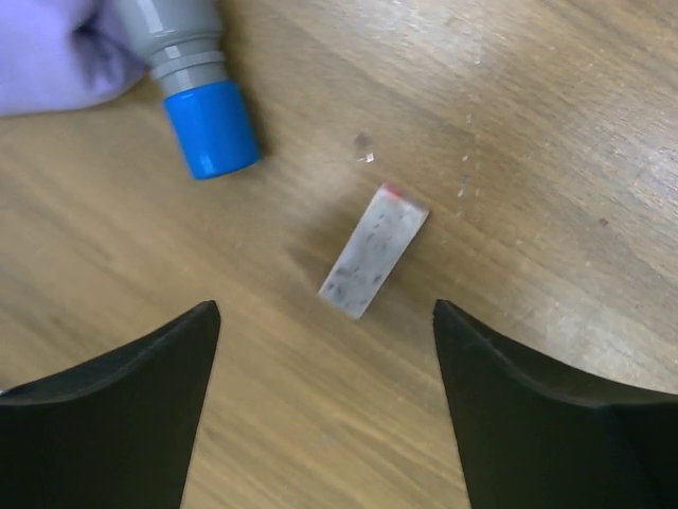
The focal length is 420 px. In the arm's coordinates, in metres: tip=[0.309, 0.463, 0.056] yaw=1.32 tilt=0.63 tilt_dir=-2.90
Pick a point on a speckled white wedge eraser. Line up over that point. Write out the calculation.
Speckled white wedge eraser: at (394, 217)
Spot straight below the gripper: (345, 287)
Error right in the picture ≈ 0.020 m
Error up in the picture ≈ 0.030 m
Picture right, in the arm's axes = (cos(yaw), sin(yaw)) = (cos(1.32), sin(1.32)) = (0.248, 0.969)
Picture up, in the arm's axes = (-sin(yaw), cos(yaw)) = (-0.969, 0.248)
Move = error right × picture right + error up × picture up = 0.020 × (0.248, 0.969) + 0.030 × (-0.969, 0.248) = (-0.024, 0.027) m
Target = tip + move = (0.309, 0.463) + (-0.024, 0.027) = (0.285, 0.490) m
Distance to move = √((-0.024)² + 0.027²) = 0.036 m
Already lined up (within 0.02 m)? 0.036 ≥ 0.02, so no
